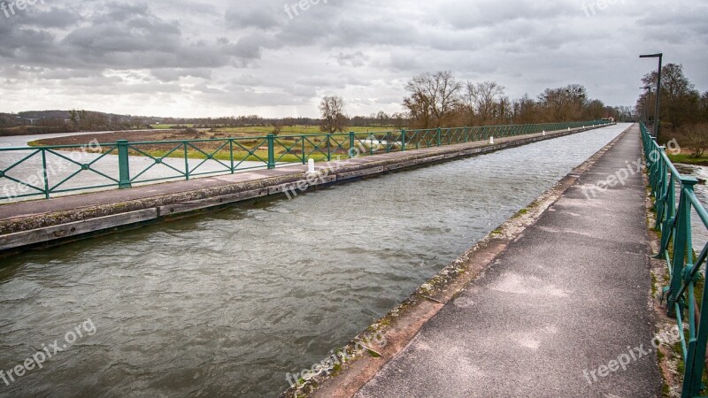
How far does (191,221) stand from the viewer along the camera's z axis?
28.1ft

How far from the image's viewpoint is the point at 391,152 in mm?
20703

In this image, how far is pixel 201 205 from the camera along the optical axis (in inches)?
358

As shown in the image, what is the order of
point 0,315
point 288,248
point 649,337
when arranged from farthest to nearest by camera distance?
point 288,248 → point 0,315 → point 649,337

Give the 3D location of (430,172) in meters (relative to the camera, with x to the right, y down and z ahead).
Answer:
(2.99, -1.02, 15.70)

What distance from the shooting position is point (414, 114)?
40.5m

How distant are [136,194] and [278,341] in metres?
6.55

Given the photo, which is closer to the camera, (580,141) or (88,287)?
(88,287)

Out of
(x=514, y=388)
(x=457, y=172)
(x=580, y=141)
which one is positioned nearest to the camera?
(x=514, y=388)

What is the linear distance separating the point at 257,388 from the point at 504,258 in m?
3.19

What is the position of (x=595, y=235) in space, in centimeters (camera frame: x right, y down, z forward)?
(350, 53, 584)

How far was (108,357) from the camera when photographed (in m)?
3.67

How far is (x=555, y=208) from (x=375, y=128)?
5608 centimetres

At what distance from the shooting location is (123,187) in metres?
9.74

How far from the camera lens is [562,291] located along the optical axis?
13.1 ft

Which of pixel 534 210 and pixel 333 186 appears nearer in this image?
pixel 534 210

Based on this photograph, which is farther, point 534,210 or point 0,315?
point 534,210

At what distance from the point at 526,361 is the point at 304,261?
374 cm

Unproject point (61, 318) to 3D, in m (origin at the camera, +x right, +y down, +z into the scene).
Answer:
(-3.22, 1.32, 4.42)

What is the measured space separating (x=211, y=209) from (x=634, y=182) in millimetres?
10804

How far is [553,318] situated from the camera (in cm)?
344

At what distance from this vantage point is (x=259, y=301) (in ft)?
15.6

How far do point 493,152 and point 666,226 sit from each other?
20.8 meters
